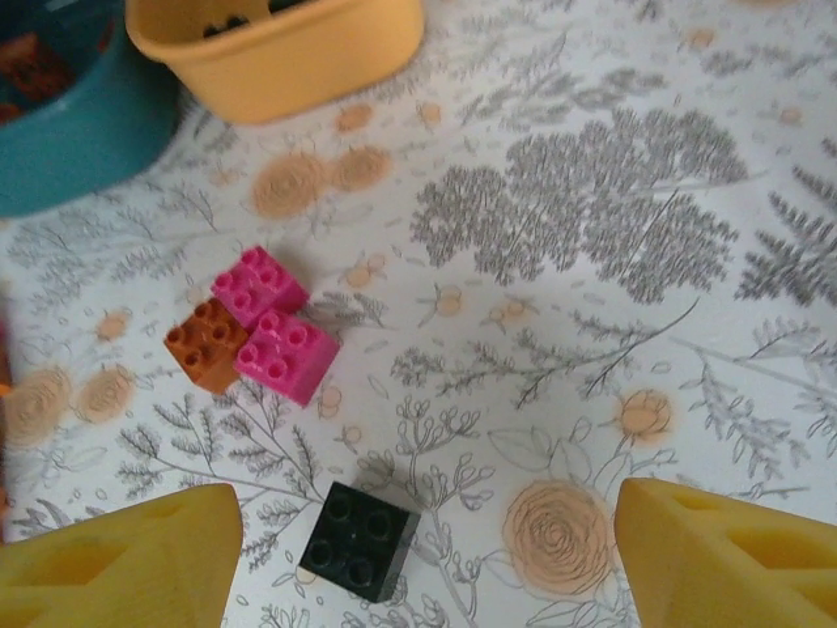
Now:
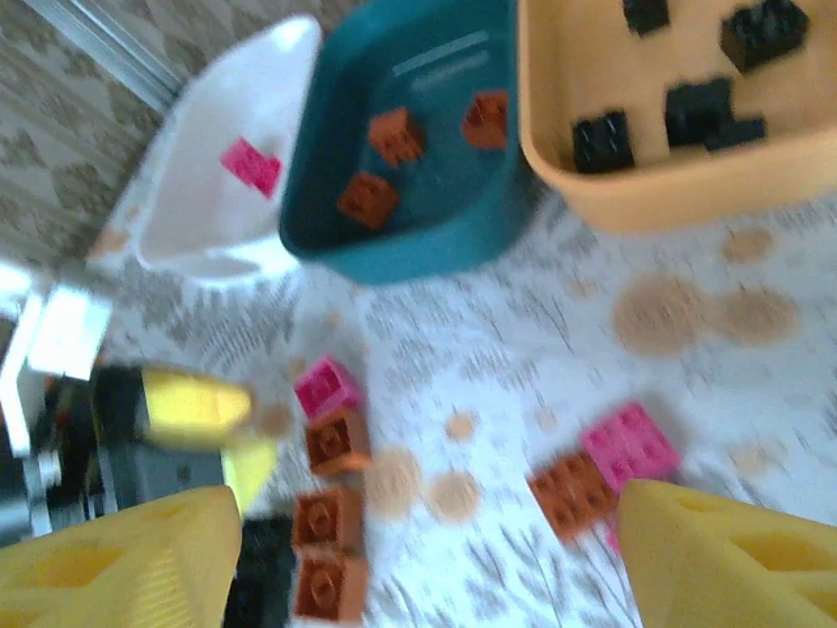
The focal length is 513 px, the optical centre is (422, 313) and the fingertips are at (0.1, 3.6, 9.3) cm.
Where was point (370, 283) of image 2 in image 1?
[11, 216]
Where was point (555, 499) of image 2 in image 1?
[187, 347]
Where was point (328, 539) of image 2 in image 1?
out of view
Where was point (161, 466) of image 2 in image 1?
out of view
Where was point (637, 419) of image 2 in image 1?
[257, 256]
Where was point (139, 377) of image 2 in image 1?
out of view
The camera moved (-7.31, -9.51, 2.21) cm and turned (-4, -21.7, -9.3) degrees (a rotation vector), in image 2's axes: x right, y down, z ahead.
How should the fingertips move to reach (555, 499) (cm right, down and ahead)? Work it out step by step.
Same point in image 1: (187, 347)
Lens distortion: small
With the camera's turn undone = (187, 347) rotated by (4, 21.7, 9.3) degrees = (396, 289)
Parallax in y = 289 − 499 = -210 px
Pixels from centre = 289 − 313 = -24 px
Depth = (focal length × move down − pixels from centre × move ahead) ÷ parallax = (513 × (-9.51) − (-24) × 2.21) ÷ (-210) = (-4878.63 − (-53.04)) ÷ (-210) = -4825.59 ÷ (-210) = 23.0 cm
Right of the camera = (x − centre x) × depth ÷ focal length = (555 − 422) × 23.0 ÷ 513 = 6.0 cm
Down from the camera = (y − centre y) × depth ÷ focal length = (499 − 313) × 23.0 ÷ 513 = 8.3 cm
From the fingertips = (right, down, depth) − fingertips = (6.0, 8.3, 23.0) − (0.1, 3.6, 9.3) = (5.9, 4.7, 13.7) cm
Between the fingers? no
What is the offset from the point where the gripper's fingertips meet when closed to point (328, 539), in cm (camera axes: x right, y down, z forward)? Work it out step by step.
Same point in image 1: out of view, so can't triangulate
Depth ≈ 27.8 cm
Right of the camera ≈ -5.1 cm
Down from the camera ≈ 12.4 cm
From the fingertips = (right, down, depth) − fingertips = (-5.1, 12.4, 27.8) − (0.1, 3.6, 9.3) = (-5.2, 8.8, 18.5) cm
Between the fingers? no
